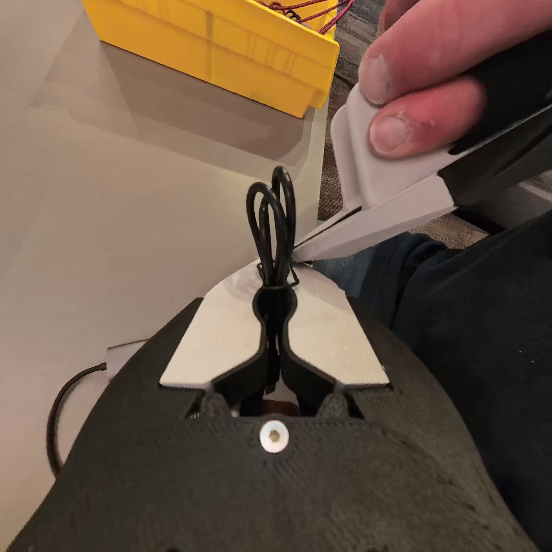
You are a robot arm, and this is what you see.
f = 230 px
Along the camera's viewing axis, the yellow bin @ 233,44 is 0.26 m out.
Along the camera's viewing axis, the point at 469,318 is 0.21 m out.
distance from the point at 418,301 to the yellow bin @ 233,44 is roughly 0.36 m
The point at 418,301 lies at roughly 0.26 m from the camera.
From the viewpoint of this photo, the point at 425,449 is 0.05 m away.
Of the point at 311,241 and the point at 18,386, the one farther from the camera is the point at 18,386.
Judging by eye, the point at 541,518 is 0.15 m from the camera.
The real-world distance between the point at 469,318 and the point at 18,386 is approximately 0.39 m.
